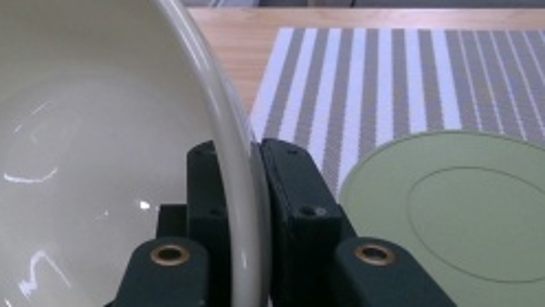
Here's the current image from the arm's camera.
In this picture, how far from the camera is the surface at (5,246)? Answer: ~16 centimeters
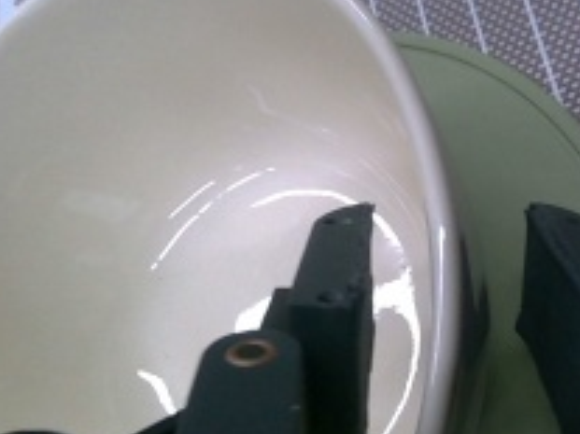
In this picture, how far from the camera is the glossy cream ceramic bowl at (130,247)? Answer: ~15 centimeters
